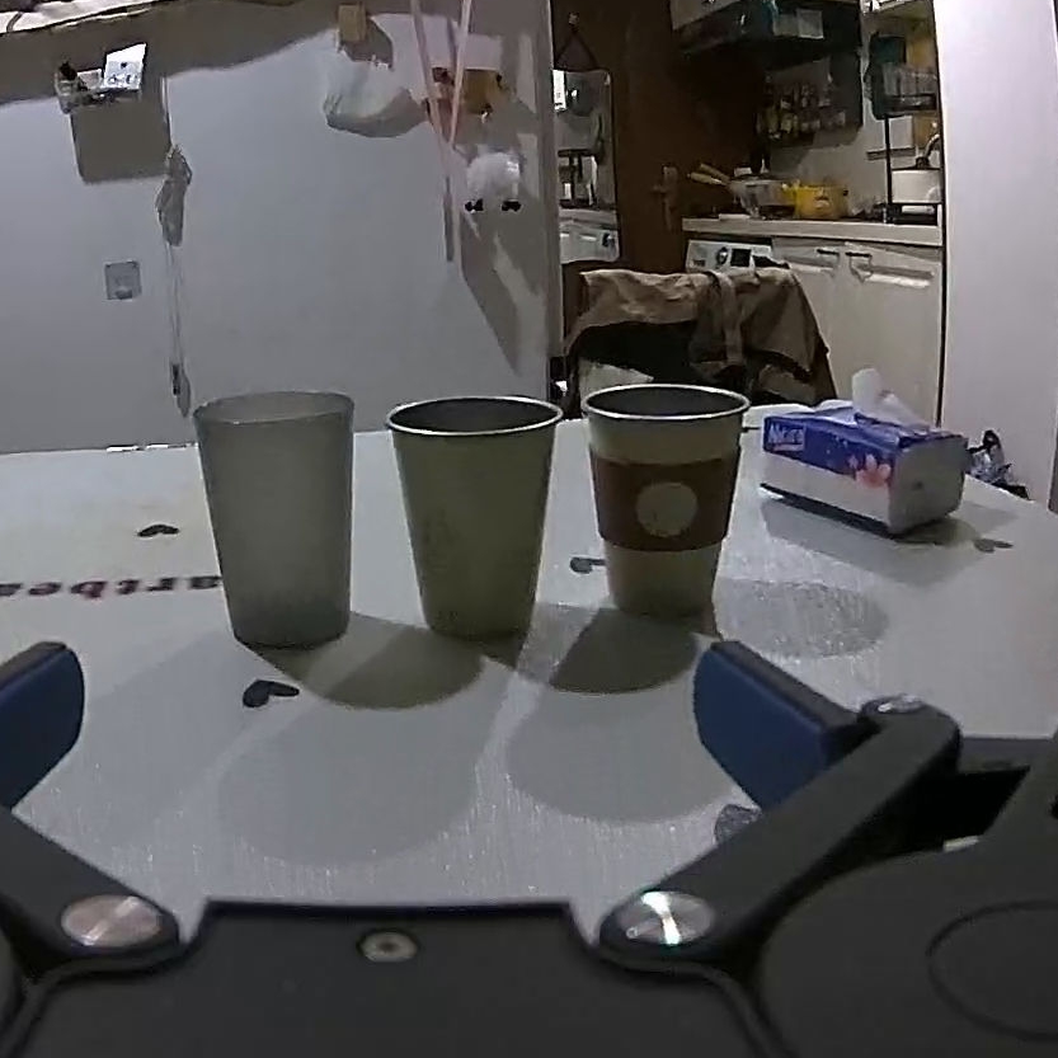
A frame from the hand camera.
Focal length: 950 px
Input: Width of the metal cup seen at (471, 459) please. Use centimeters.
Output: about 6.2 centimeters
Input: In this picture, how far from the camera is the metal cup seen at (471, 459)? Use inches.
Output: about 16.0 inches
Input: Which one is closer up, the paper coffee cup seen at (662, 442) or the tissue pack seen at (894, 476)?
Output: the paper coffee cup
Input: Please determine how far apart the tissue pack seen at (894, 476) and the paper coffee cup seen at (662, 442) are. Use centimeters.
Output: about 19.3 centimeters
